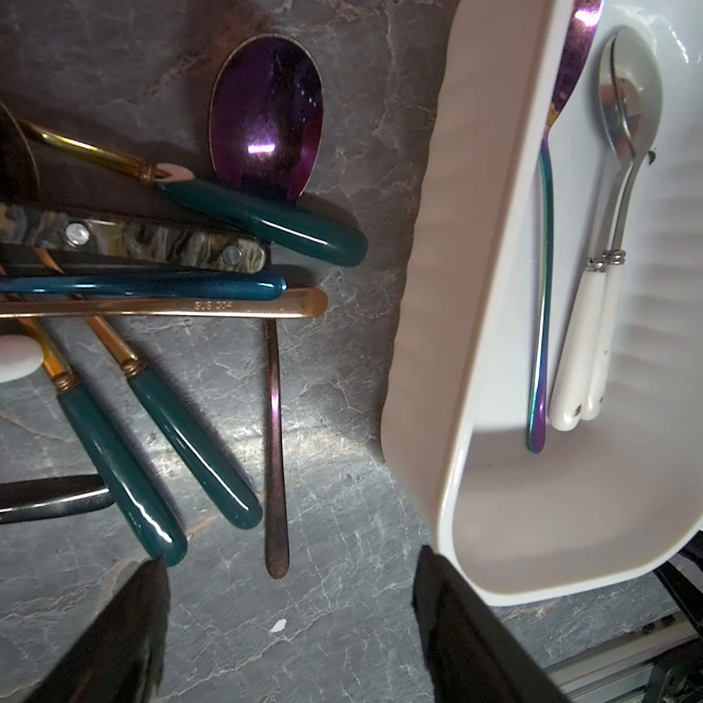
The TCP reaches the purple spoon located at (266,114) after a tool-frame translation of 0.009 m to the left, 0.090 m up and 0.081 m forward.
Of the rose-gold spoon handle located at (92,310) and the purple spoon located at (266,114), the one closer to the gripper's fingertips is the rose-gold spoon handle.
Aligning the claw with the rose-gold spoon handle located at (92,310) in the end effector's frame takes 0.067 m to the left and 0.037 m up.
